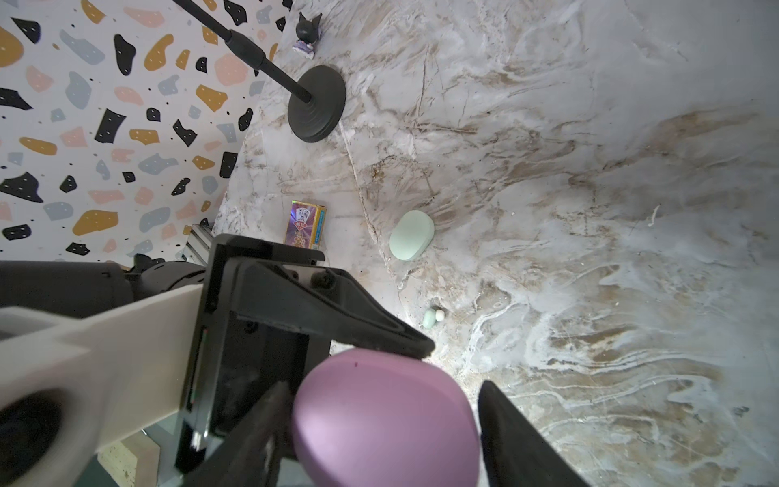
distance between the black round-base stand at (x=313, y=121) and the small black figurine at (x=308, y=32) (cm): 14.4
